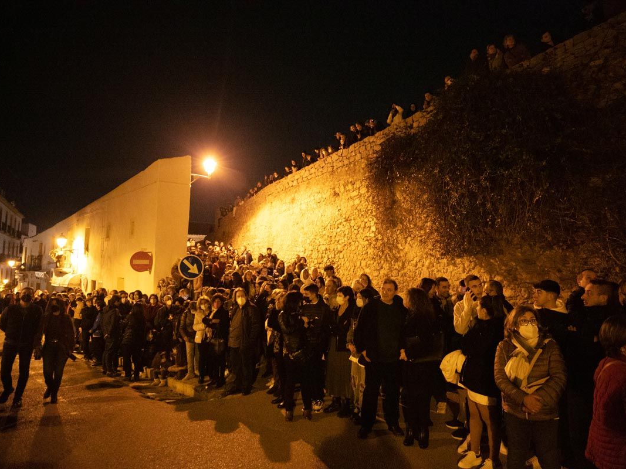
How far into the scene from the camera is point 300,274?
45.0 feet

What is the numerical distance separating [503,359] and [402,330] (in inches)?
61.7

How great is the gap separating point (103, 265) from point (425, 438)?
17866 mm

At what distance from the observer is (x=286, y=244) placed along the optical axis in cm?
1957

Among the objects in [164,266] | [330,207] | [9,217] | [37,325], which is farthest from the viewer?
[9,217]

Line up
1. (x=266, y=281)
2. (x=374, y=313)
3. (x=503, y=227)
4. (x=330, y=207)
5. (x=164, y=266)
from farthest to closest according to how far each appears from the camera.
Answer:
(x=330, y=207) → (x=164, y=266) → (x=266, y=281) → (x=503, y=227) → (x=374, y=313)

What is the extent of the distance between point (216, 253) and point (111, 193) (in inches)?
216

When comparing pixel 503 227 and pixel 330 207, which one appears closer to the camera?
pixel 503 227

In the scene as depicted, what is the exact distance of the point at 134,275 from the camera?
609 inches

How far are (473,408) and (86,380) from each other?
8.25m

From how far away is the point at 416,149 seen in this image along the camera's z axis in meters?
11.5

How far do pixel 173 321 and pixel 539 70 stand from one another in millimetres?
9675

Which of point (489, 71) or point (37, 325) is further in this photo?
point (489, 71)

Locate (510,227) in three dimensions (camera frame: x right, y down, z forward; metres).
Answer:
(4.24, -0.15, 8.72)

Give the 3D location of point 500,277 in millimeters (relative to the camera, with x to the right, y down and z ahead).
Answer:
(4188, 961, 9067)

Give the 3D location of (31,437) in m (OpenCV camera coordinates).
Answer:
(-3.63, 2.61, 5.27)

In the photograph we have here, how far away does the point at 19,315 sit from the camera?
6.96m

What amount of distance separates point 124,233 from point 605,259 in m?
16.2

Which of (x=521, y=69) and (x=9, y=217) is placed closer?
(x=521, y=69)

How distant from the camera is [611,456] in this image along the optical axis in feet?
9.16

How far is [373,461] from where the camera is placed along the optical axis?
4336 mm

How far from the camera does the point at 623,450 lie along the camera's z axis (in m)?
2.74

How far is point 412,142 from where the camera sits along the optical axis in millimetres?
11802
